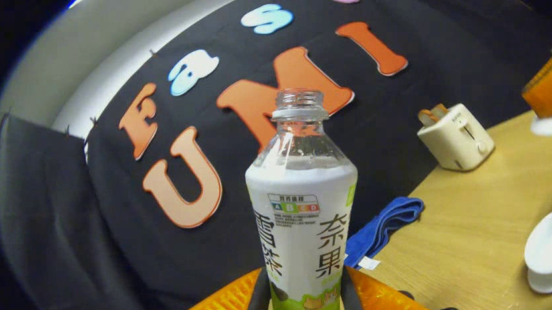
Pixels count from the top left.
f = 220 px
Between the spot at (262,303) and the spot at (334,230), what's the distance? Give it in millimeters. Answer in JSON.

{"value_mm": 64}

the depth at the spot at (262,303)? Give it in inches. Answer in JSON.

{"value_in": 3.6}

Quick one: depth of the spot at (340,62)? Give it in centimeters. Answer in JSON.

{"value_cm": 63.9}

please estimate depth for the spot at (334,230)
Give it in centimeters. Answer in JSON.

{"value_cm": 9.0}

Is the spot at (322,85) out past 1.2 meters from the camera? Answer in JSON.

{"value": false}

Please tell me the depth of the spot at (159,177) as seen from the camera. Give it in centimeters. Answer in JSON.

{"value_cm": 67.8}

